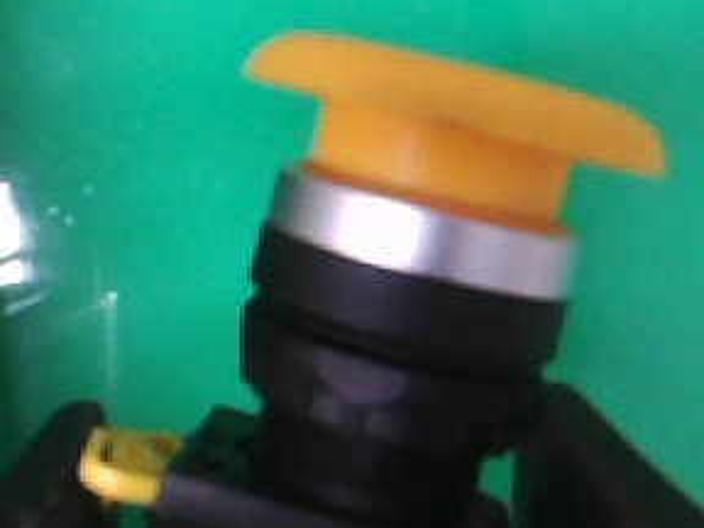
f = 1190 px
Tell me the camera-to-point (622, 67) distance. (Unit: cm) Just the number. 19.7
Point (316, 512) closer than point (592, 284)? Yes.
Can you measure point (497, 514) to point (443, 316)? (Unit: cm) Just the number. 1.6
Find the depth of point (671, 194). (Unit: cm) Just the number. 19.8
